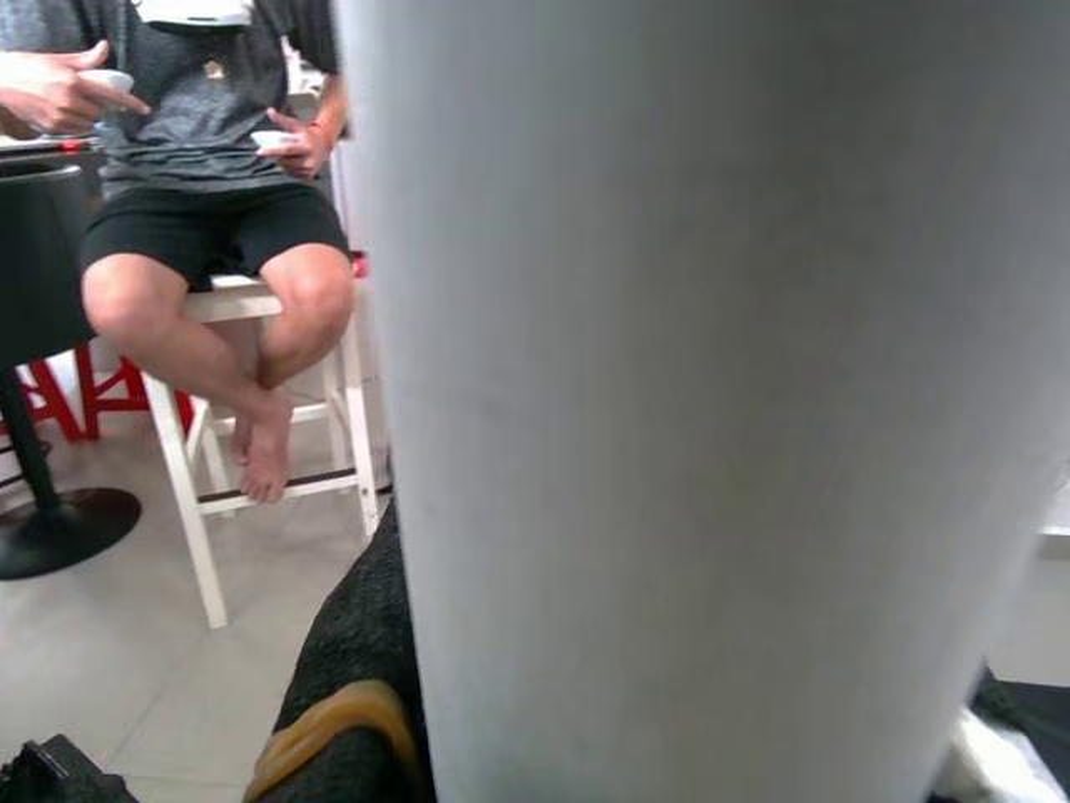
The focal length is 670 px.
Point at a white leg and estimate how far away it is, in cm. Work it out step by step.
Location: (164, 414)
Edges: (156, 381), (222, 626)
Span in the image = √((222 − 156)² + (626 − 381)²) = 254 px
True span ≈ 36.9 cm
Depth = focal length × true span ÷ span in the image = 670 × 36.9 ÷ 254 = 97.3 cm
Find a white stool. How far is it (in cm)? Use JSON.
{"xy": [236, 300], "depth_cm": 91.7}
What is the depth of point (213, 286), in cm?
91.5
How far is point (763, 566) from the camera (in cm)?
5.5
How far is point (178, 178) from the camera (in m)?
0.925
